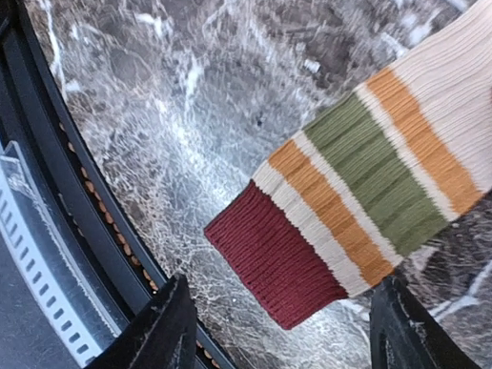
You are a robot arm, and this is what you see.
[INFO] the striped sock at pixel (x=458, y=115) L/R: right
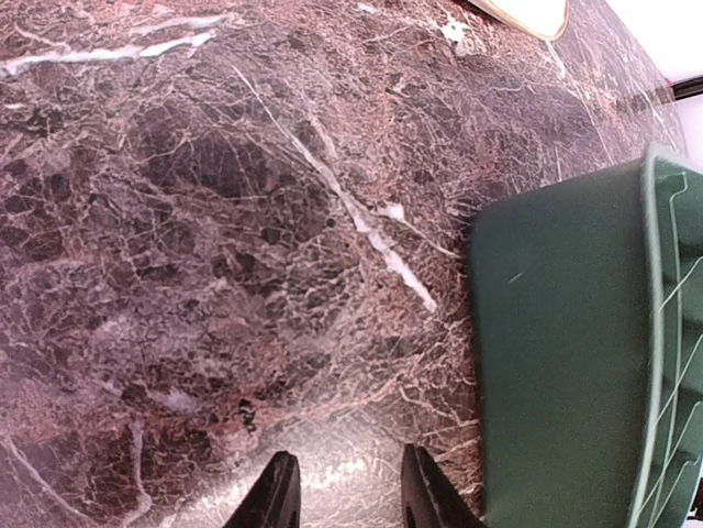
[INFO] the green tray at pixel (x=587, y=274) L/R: right
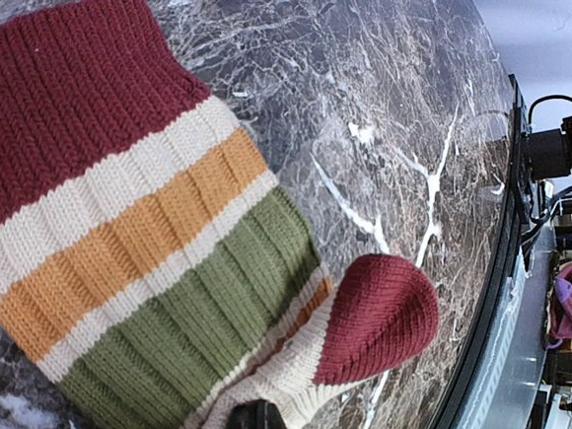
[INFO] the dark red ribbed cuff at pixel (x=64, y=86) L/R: left
